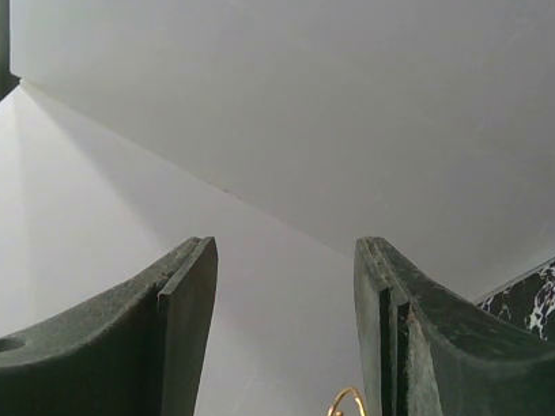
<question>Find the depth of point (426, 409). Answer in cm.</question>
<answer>7.3 cm</answer>
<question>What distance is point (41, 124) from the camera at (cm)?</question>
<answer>98.7 cm</answer>
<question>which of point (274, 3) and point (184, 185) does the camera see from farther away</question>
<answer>Point (184, 185)</answer>
